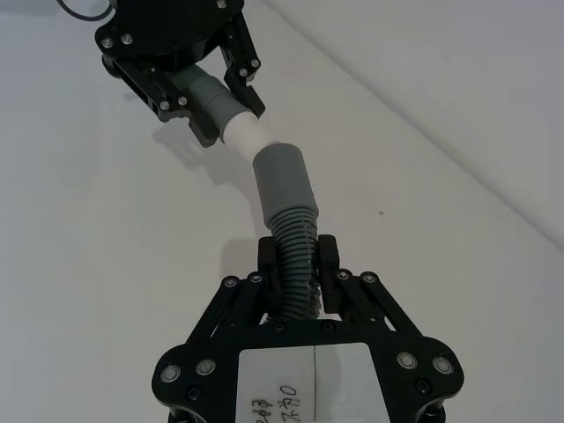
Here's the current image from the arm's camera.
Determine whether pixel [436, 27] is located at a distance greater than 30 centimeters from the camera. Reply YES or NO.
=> YES
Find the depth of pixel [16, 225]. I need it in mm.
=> about 238 millimeters
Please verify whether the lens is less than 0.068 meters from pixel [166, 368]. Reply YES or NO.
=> NO
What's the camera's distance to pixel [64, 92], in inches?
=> about 12.6 inches
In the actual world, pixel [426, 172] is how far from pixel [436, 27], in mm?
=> about 165 millimeters
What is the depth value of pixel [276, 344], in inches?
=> about 4.3 inches
